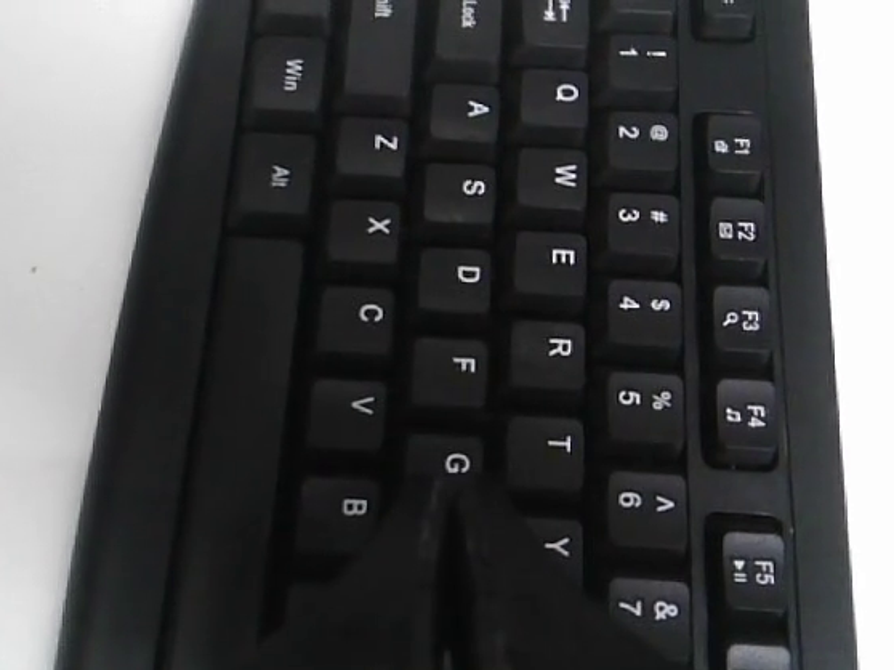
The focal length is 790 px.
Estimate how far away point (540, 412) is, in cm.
15.4
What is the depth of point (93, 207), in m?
0.182
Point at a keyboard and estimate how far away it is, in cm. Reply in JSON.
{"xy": [507, 241], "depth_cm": 16.2}
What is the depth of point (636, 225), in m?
0.161
